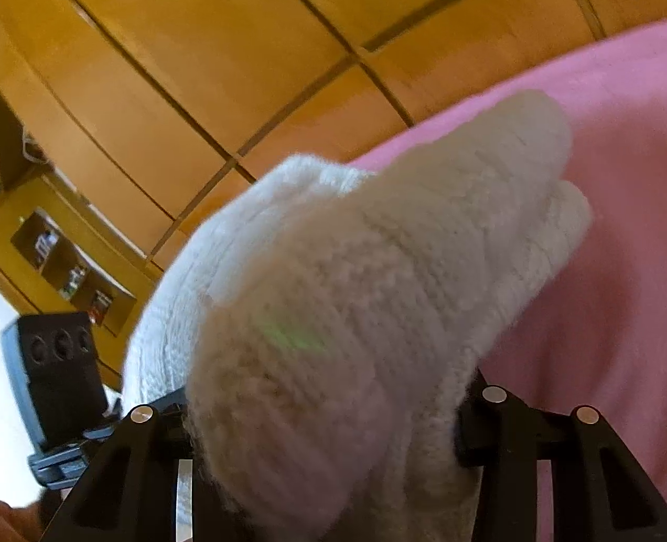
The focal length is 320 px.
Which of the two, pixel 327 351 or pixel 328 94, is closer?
pixel 327 351

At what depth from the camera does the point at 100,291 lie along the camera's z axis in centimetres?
236.8

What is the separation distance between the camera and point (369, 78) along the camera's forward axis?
474mm

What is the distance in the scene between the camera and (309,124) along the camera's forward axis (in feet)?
1.892

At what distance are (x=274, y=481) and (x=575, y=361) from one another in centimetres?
14.5

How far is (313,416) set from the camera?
71mm

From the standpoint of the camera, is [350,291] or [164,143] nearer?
[350,291]

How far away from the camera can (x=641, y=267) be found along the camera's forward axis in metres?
0.113

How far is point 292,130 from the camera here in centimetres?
59.5

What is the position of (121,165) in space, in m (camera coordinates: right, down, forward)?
(-0.649, -0.303, 0.789)

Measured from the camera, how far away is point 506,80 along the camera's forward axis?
394 millimetres

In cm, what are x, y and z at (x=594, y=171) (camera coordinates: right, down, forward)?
(18.4, -6.9, 16.6)

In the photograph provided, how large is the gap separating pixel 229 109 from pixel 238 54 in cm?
12.6

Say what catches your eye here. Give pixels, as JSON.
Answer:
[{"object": "pink cover", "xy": [653, 271]}]

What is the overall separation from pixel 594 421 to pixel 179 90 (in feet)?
2.580

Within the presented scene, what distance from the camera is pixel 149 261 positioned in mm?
1168

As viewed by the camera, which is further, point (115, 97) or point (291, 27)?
point (115, 97)

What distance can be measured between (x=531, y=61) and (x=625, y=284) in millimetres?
437
